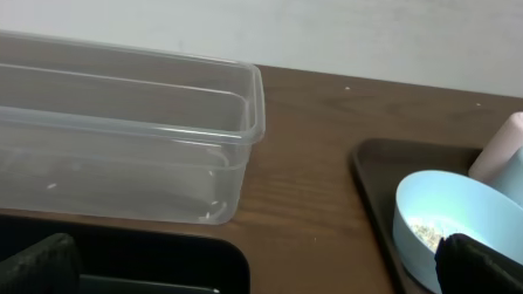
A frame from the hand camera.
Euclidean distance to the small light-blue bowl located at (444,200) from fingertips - 12.2 inches
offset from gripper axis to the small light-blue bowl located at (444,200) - right: 6.7 inches, then down: 5.9 inches
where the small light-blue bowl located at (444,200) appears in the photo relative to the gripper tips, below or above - above
